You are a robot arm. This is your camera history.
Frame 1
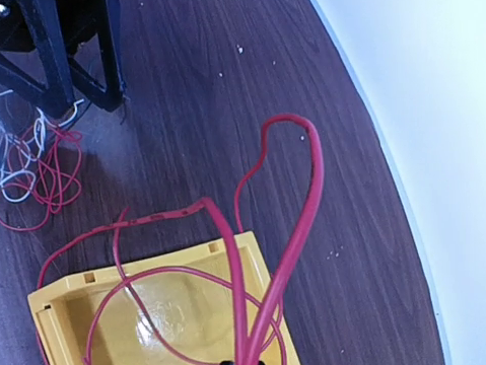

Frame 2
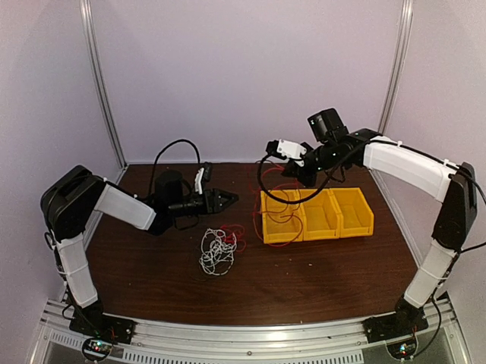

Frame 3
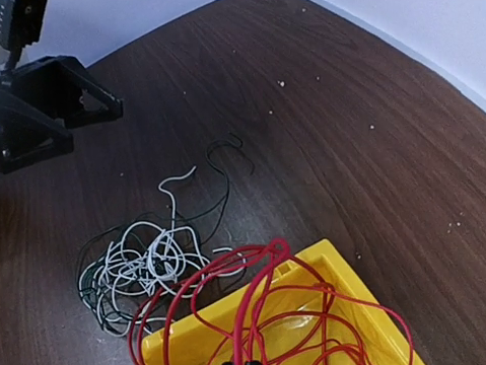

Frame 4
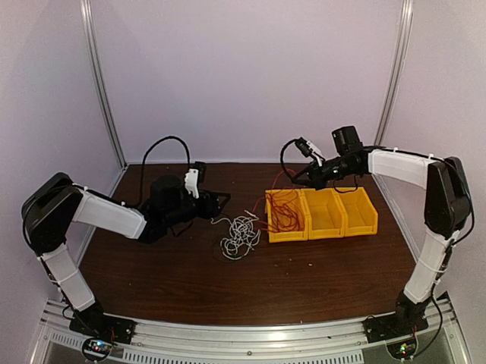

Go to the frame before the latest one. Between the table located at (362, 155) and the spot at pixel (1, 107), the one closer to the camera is the spot at pixel (1, 107).
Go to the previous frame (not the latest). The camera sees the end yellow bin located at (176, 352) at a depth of twenty-two centimetres.
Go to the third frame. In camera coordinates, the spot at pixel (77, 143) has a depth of forty-nine centimetres.
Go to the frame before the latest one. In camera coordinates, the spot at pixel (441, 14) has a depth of thirty-five centimetres.
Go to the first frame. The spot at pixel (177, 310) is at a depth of twenty-nine centimetres.
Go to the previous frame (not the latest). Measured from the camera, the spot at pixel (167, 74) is fifty-three centimetres away.
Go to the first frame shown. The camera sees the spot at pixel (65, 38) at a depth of twenty centimetres.
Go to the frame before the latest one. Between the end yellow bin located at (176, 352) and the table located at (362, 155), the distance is twenty-six centimetres.
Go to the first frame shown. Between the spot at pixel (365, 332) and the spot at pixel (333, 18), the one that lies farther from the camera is the spot at pixel (333, 18).
